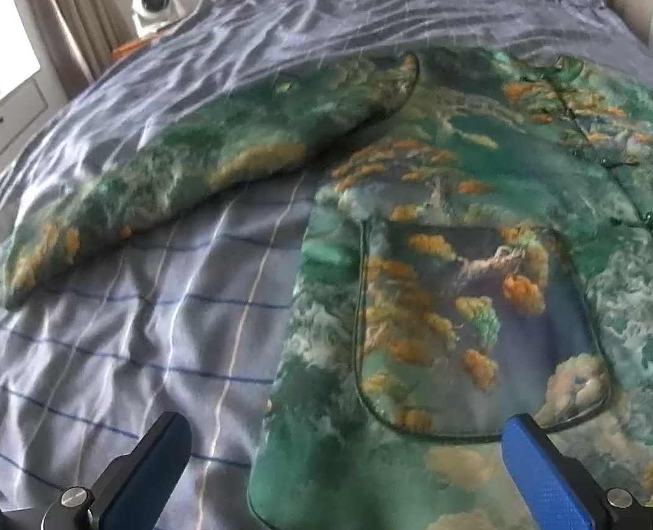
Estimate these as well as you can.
the blue checked cover at (113,368) z-depth: 0.22 m
spatial distance the blue checked cover at (113,368) to the spot at pixel (476,150): 0.32 m
camera-to-green jacket at (502,245) distance: 0.21 m
